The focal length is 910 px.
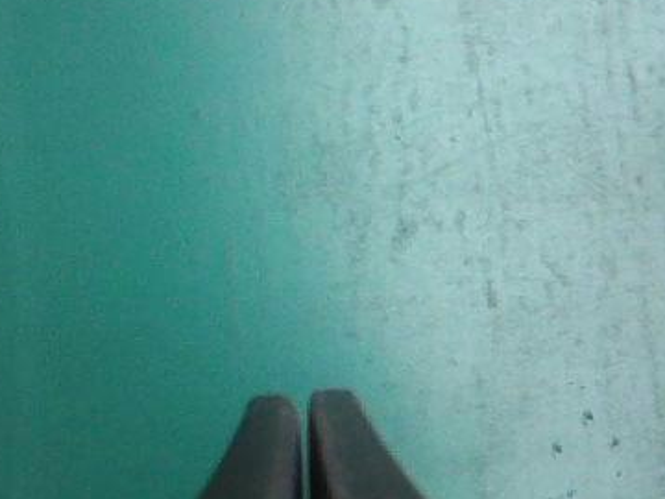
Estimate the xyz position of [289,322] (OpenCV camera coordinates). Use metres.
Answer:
(-0.014, 0.023, 0.290)

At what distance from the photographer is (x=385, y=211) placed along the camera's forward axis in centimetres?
29.4

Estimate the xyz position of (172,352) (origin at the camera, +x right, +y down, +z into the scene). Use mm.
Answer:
(-51, 33, 289)

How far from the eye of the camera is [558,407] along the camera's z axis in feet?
0.937

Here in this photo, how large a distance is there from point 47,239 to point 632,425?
7.57 inches

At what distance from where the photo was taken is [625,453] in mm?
284

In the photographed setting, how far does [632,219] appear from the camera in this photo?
0.293 meters

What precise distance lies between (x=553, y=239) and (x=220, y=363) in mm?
112

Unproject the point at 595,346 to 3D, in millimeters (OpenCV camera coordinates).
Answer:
(81, 30, 288)

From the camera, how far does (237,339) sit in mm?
289

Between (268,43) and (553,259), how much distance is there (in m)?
0.116

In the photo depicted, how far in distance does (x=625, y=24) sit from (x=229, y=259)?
0.489 ft

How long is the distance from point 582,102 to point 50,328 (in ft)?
0.609

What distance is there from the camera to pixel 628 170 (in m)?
0.295

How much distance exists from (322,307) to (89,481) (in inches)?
3.55

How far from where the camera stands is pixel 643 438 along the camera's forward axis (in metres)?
0.284

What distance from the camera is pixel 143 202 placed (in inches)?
11.62

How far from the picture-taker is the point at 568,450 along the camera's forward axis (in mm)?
284
